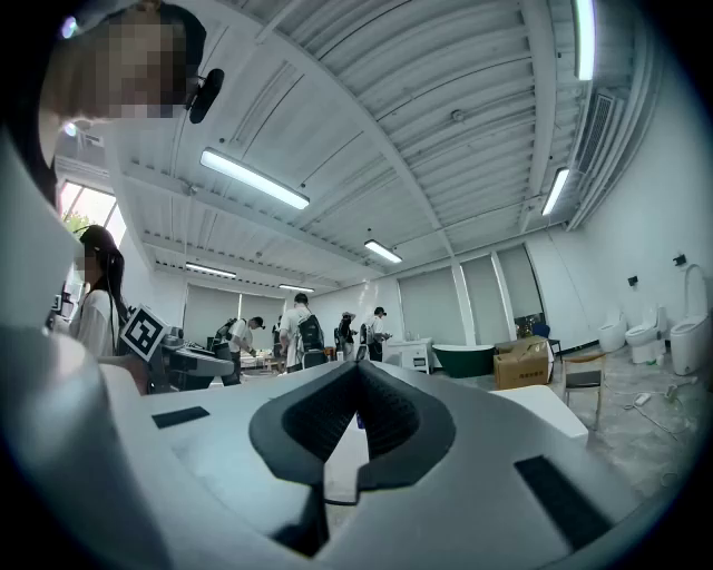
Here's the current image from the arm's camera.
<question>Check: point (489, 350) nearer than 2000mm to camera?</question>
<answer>no</answer>
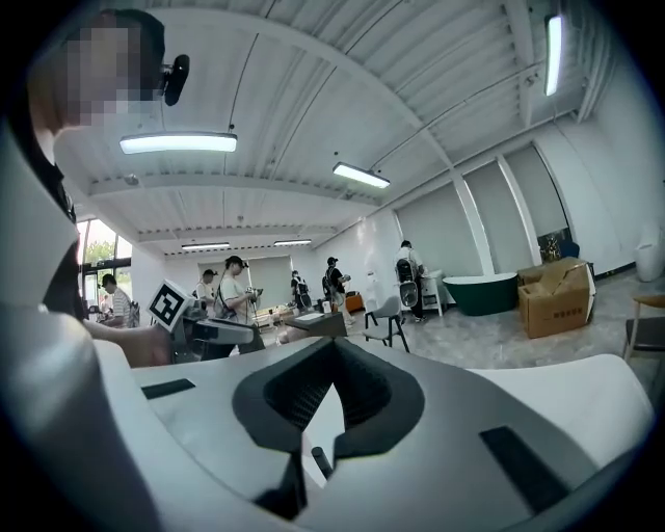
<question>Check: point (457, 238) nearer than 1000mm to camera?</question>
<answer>no</answer>
